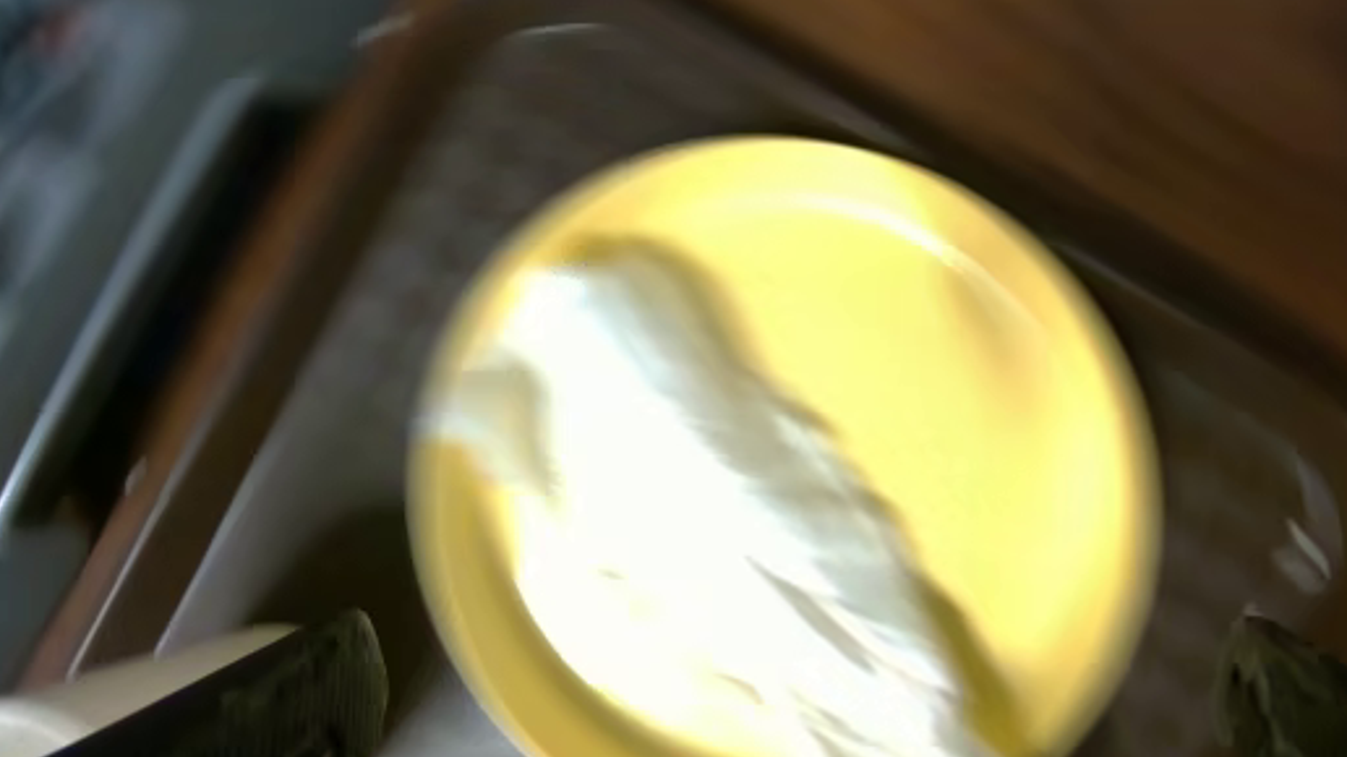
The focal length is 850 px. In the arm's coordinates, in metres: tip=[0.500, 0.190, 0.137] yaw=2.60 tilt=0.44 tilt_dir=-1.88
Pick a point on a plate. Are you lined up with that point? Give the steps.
Plate: at (914, 319)
Going straight down, the gripper lands at: (846, 502)
Error right in the picture ≈ 0.019 m
Error up in the picture ≈ 0.050 m
Picture right, in the arm's axes = (cos(yaw), sin(yaw)) = (cos(2.60), sin(2.60)) = (-0.857, 0.516)
Picture up, in the arm's axes = (-sin(yaw), cos(yaw)) = (-0.516, -0.857)
Move = error right × picture right + error up × picture up = 0.019 × (-0.857, 0.516) + 0.050 × (-0.516, -0.857) = (-0.042, -0.033) m
Target = tip + move = (0.500, 0.190) + (-0.042, -0.033) = (0.458, 0.157) m
Length of the move = √((-0.042)² + (-0.033)²) = 0.053 m
Lined up (within 0.02 m)? 0.053 ≥ 0.02, so no
